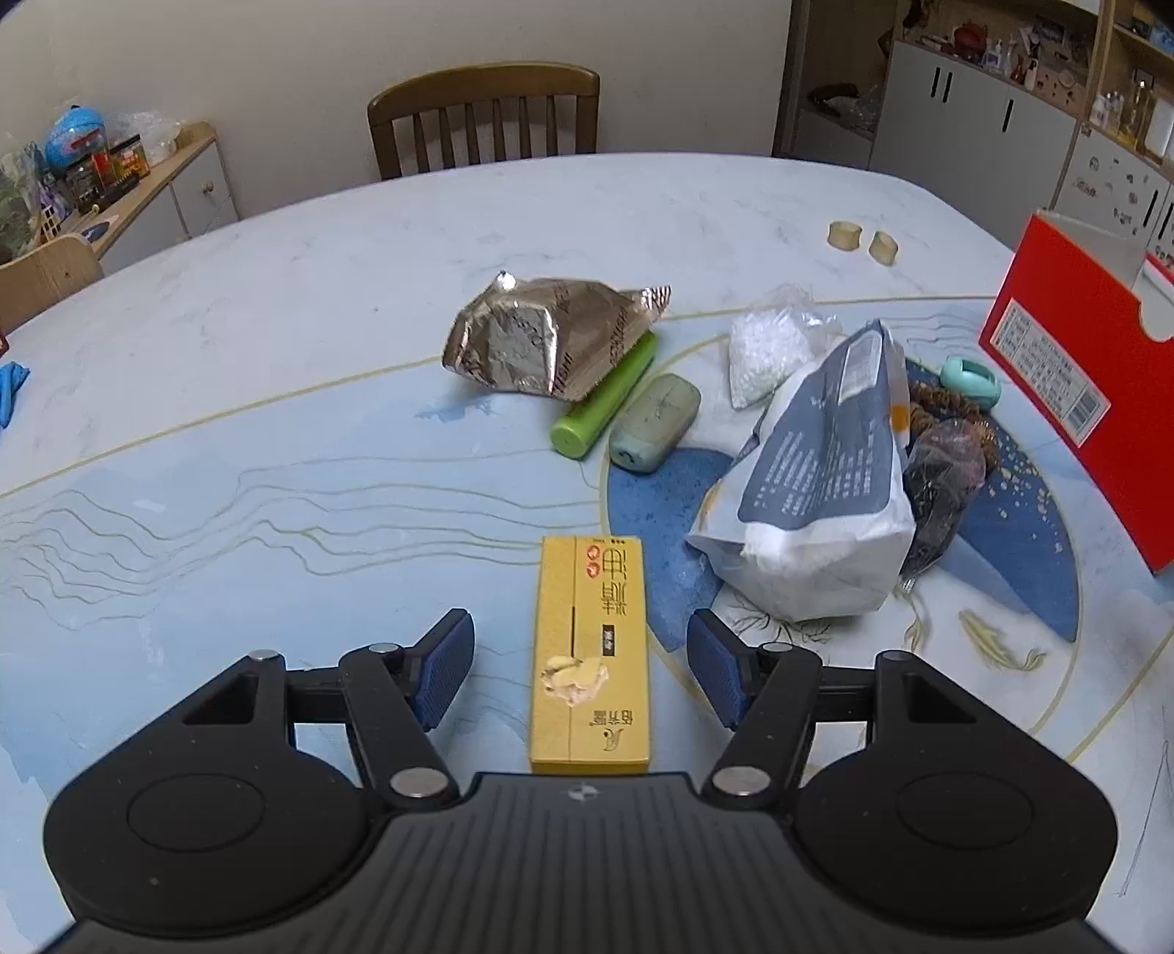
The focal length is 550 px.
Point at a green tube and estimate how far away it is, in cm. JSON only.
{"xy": [572, 435], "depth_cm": 22.1}
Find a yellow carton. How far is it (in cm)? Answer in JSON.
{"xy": [588, 717], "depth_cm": 12.6}
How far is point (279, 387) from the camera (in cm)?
26.3
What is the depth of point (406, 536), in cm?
20.6
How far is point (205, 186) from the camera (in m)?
0.71
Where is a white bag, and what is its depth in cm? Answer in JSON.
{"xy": [808, 525], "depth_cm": 15.9}
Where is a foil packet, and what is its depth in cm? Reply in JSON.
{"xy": [532, 336], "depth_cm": 22.7}
